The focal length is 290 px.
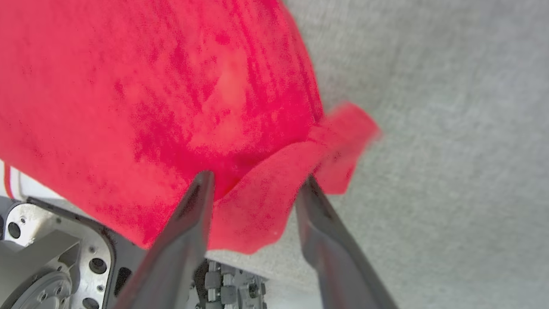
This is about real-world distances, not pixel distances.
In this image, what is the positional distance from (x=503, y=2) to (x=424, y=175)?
0.07 metres

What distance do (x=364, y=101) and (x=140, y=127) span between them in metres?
0.10

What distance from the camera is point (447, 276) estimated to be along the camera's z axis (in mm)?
132

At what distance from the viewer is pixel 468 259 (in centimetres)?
12.9

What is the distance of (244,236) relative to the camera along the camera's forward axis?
5.34 inches

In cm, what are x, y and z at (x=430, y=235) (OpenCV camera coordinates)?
(6.7, 3.5, 12.9)

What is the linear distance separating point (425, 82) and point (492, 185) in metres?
0.05

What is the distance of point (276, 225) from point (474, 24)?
105 mm

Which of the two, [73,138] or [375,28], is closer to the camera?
[375,28]

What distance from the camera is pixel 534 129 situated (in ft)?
0.38

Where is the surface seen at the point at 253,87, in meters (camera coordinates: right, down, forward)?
(-0.008, -0.025, 0.109)

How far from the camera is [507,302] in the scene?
0.13 m

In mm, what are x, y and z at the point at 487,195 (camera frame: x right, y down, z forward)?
(86, 17, 122)

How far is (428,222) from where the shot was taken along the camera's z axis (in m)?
0.13

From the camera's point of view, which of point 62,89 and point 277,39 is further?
point 62,89

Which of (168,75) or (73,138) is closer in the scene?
(168,75)

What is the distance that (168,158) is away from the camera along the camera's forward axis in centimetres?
12.8

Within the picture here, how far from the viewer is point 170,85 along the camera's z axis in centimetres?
11.4

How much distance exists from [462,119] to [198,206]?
10.3 centimetres

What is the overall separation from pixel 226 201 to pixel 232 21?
0.07 metres

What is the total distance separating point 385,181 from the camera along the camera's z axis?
125 millimetres
